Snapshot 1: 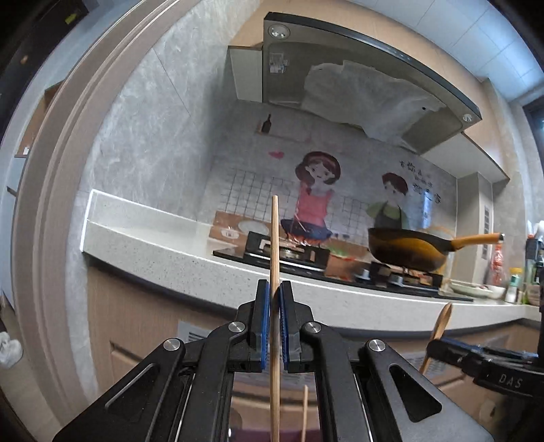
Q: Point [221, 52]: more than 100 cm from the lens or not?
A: no
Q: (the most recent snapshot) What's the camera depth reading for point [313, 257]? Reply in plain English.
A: The range from the camera to point [313, 257] is 51.4 cm.
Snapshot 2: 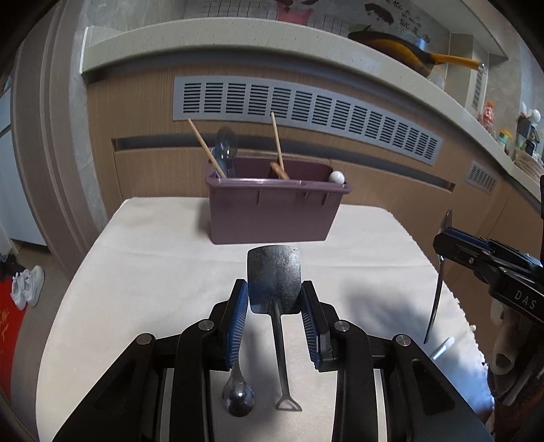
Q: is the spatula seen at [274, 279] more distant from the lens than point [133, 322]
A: no
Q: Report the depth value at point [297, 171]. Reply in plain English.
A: The distance from the camera to point [297, 171] comes out to 31.8 cm.
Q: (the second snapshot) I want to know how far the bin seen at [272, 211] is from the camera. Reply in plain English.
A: The range from the camera to the bin seen at [272, 211] is 26.7 cm.
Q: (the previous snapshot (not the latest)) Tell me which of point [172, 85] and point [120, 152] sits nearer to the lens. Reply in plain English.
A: Of point [172, 85] and point [120, 152], the one in front from the camera's view is point [120, 152].
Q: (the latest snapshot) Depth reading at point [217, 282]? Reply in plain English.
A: The camera is separated from point [217, 282] by 23.8 cm.
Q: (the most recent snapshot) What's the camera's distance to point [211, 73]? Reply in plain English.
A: In camera coordinates, point [211, 73] has a depth of 25.4 cm.
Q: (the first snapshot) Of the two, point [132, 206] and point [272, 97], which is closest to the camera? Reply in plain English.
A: Between point [132, 206] and point [272, 97], the one closer to the camera is point [132, 206].
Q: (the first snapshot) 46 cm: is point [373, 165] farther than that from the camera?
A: yes
